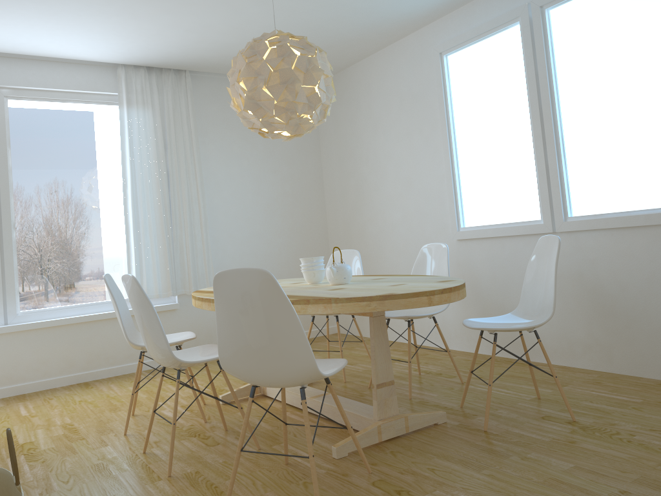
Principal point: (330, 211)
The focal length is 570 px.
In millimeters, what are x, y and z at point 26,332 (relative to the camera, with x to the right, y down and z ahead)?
(-2413, 961, 4539)

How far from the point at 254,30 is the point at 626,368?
3.57 meters

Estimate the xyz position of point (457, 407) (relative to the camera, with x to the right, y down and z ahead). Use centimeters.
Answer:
(70, 107, 315)

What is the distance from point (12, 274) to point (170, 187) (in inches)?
57.2

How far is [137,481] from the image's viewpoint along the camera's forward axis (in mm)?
2496

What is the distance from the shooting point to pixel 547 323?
12.9ft

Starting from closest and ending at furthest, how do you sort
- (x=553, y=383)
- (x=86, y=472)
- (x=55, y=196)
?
1. (x=86, y=472)
2. (x=553, y=383)
3. (x=55, y=196)

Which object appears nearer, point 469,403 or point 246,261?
point 469,403

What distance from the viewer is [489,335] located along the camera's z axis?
4369mm

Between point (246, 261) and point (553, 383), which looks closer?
point (553, 383)

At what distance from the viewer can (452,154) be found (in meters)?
4.57

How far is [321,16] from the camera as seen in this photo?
4.40m

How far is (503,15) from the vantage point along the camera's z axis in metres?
4.07

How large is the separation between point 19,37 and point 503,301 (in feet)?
13.5

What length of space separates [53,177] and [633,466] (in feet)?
15.0

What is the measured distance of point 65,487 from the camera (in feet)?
8.19

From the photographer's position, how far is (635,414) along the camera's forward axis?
278 centimetres

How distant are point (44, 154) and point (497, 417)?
4.08 metres

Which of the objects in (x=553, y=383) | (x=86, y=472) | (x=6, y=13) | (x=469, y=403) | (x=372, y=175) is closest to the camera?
(x=86, y=472)

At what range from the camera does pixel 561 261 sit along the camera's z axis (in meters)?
3.82

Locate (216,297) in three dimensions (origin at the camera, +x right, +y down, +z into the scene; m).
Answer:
(-0.42, 0.32, 2.13)

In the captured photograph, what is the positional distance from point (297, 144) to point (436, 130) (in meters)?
1.82

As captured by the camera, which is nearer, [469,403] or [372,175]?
[469,403]
